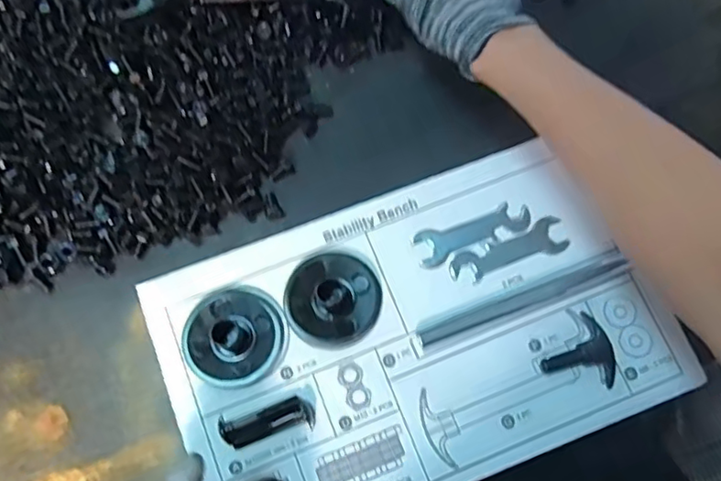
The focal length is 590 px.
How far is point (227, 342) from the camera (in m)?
0.42
